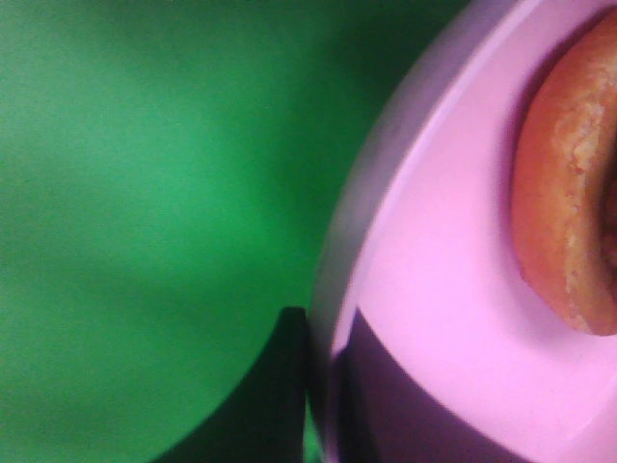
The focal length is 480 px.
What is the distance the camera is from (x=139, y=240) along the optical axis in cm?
17.7

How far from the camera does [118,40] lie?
0.15 meters

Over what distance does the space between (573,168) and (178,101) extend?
12.4cm

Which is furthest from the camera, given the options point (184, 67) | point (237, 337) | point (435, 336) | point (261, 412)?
point (237, 337)

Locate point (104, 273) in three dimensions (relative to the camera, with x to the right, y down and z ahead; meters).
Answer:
(-0.074, 0.021, 0.175)

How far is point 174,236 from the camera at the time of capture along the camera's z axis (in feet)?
0.60

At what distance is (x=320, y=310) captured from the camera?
0.322 feet

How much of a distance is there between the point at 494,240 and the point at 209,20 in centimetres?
11.7

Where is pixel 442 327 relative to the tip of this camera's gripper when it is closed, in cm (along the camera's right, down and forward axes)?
(3.7, 0.1, 1.5)

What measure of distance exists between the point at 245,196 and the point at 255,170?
1.1cm

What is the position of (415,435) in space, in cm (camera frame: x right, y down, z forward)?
(1.5, 3.1, 6.8)

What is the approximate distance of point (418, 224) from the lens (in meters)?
0.12

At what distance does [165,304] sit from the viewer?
0.19 m

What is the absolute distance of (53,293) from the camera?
0.551ft

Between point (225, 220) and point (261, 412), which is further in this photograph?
point (225, 220)

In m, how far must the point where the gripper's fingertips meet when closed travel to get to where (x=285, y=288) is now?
0.10

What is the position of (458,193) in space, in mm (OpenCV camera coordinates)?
(40, -5, 129)

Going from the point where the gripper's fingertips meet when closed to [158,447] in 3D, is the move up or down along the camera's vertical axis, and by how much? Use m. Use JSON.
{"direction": "down", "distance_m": 0.071}

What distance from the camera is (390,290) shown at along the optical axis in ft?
0.40

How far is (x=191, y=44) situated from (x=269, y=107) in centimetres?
3.6

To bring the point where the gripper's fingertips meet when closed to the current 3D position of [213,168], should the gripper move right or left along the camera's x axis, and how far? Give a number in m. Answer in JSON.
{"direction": "left", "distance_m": 0.036}

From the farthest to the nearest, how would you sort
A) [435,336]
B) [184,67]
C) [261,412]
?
1. [184,67]
2. [435,336]
3. [261,412]

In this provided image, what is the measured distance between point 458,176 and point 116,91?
11.1 centimetres

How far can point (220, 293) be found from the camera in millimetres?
202

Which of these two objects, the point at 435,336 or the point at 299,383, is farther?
the point at 435,336

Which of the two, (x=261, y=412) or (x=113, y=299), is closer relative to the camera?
(x=261, y=412)

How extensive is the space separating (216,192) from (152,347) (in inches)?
2.67
